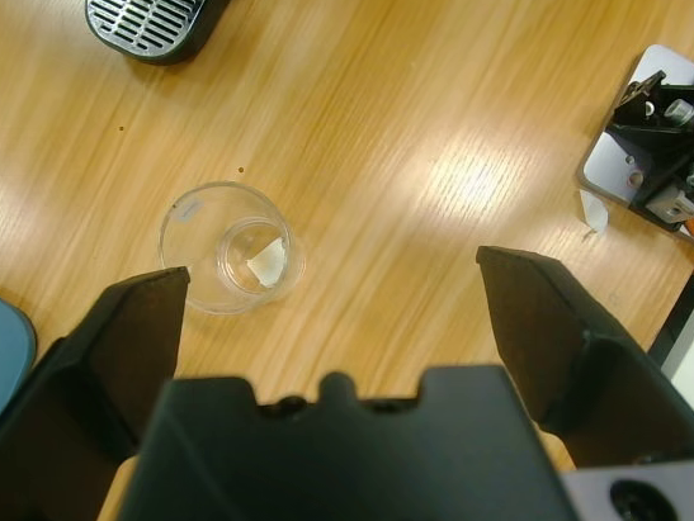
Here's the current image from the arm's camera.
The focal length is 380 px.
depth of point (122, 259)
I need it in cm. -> Approximately 28.4 cm.
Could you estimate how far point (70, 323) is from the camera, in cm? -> Approximately 28.2 cm.
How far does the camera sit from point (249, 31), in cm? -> Approximately 29.1 cm.
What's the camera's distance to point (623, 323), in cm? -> Approximately 27.1 cm.
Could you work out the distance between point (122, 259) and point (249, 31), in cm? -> Approximately 19.6 cm.
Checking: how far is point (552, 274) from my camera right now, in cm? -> Approximately 9.0 cm.
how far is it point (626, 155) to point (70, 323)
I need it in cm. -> Approximately 42.5 cm.
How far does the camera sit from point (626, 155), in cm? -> Approximately 27.1 cm.
